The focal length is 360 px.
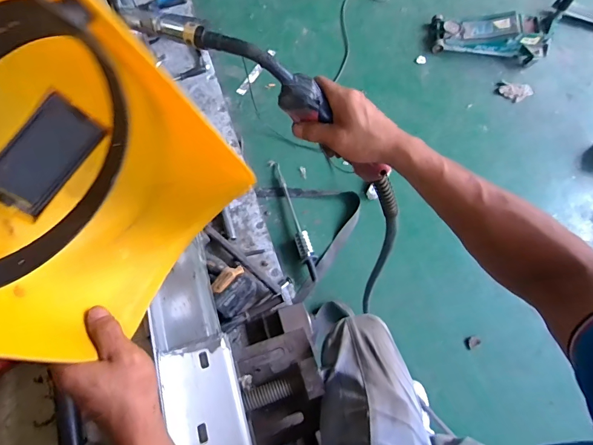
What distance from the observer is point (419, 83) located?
6.264ft

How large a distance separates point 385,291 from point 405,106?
99.0 centimetres

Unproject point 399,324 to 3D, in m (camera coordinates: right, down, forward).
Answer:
(0.436, 0.436, 1.519)

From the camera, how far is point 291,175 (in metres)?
1.783

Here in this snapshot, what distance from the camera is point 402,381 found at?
23.98 inches

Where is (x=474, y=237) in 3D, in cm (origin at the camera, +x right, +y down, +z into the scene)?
(19.5, 1.7, 39.2)

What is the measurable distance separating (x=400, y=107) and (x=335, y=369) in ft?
5.301

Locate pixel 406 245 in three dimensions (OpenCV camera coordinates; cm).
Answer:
(47.8, 9.8, 154.8)

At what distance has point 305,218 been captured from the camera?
1.605 metres

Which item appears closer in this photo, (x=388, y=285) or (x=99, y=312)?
(x=99, y=312)

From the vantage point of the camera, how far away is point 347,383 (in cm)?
59.8

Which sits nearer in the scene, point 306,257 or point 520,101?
point 306,257

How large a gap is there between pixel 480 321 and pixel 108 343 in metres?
1.515

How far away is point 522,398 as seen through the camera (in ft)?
4.464

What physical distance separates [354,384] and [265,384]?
15.9 centimetres

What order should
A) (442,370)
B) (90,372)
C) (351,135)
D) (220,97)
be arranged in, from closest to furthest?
1. (90,372)
2. (351,135)
3. (220,97)
4. (442,370)

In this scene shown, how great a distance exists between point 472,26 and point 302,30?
0.999m

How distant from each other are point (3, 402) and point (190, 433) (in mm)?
335

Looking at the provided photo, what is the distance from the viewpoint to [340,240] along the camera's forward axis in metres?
1.574

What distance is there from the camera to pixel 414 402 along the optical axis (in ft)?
2.011

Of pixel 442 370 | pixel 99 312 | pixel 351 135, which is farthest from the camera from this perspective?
pixel 442 370

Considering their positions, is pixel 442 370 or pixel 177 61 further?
pixel 442 370

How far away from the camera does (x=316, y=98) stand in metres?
0.403
